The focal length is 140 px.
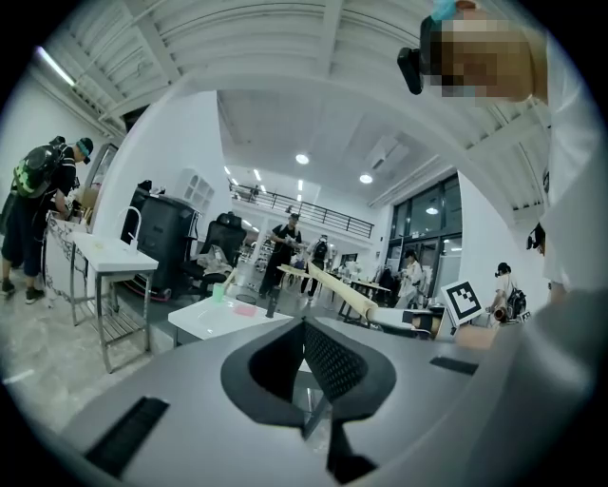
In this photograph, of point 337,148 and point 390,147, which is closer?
point 390,147

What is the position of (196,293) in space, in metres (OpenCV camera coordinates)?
(-1.264, 0.580, 1.395)

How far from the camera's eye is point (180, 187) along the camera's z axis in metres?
2.215

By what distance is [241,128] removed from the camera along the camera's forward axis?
16.772 feet

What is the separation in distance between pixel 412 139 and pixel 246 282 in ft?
21.745

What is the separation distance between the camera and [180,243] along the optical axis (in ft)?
4.202

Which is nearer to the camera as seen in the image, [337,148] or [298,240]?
[298,240]

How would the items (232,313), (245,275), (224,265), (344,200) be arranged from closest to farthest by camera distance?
(232,313) < (224,265) < (245,275) < (344,200)

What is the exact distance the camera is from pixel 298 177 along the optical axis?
744.3cm

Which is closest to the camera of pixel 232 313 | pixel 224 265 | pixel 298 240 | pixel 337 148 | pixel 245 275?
pixel 232 313

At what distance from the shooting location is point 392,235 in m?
5.975

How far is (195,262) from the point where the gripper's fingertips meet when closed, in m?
1.837

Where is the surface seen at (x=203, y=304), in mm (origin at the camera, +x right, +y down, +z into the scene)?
(-518, 315, 618)

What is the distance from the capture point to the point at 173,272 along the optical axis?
1.209 meters

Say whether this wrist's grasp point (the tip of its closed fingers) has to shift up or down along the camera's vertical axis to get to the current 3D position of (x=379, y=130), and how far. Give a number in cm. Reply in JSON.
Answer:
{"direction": "up", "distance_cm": 401.1}

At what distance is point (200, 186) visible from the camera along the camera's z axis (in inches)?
107.52

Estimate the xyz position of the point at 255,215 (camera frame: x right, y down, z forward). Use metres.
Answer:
(-2.458, -1.429, 6.868)

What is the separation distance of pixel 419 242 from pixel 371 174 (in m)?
3.734

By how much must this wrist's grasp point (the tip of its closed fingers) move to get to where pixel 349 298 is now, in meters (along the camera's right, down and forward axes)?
(0.082, 0.055, 0.159)

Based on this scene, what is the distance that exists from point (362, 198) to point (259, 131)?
6.223 m

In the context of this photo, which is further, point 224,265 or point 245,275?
point 245,275

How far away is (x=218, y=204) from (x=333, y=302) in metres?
4.346

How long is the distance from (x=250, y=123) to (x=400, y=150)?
6035 millimetres

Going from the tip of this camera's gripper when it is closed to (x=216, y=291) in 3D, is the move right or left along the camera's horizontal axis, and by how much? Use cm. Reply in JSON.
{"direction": "left", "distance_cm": 49.1}

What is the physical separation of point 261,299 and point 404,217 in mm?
6315

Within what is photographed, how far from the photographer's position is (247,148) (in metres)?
6.226

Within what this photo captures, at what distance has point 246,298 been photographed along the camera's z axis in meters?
1.510
